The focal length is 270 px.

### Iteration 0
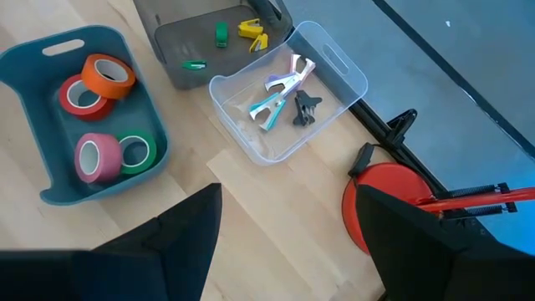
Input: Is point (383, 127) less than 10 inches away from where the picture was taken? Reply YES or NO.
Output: NO
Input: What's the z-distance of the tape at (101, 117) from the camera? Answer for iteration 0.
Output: 15.0 inches

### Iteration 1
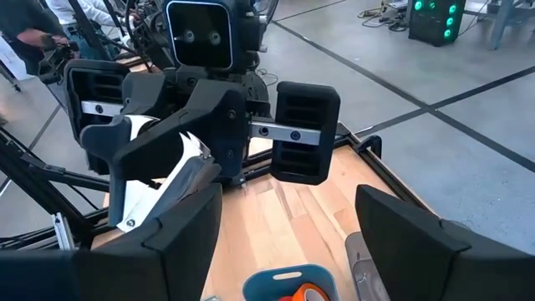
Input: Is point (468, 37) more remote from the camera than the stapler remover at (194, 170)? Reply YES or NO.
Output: YES
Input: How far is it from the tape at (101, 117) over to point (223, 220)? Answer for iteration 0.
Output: 8.9 inches
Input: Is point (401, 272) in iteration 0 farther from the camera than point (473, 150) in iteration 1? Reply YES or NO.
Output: NO
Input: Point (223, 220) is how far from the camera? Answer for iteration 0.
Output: 15.0 inches
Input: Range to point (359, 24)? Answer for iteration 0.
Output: 64.0 inches
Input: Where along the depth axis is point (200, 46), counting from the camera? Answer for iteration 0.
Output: 17.5 inches
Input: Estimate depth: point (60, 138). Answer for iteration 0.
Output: 14.2 inches
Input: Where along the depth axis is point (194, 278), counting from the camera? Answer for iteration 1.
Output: 3.1 inches
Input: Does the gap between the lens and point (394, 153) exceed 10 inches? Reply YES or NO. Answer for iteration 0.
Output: YES
